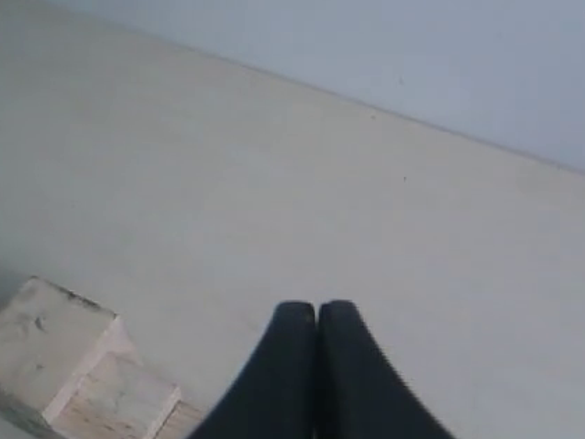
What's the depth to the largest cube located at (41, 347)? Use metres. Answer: roughly 0.471 metres
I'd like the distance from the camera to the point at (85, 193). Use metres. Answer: roughly 0.665 metres
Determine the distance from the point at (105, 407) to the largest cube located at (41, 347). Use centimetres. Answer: roughly 6.0 centimetres
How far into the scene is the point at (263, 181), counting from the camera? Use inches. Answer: roughly 25.5 inches
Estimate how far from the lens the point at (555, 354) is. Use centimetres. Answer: roughly 50.4 centimetres
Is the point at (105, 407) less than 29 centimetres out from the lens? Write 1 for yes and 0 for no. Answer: 0
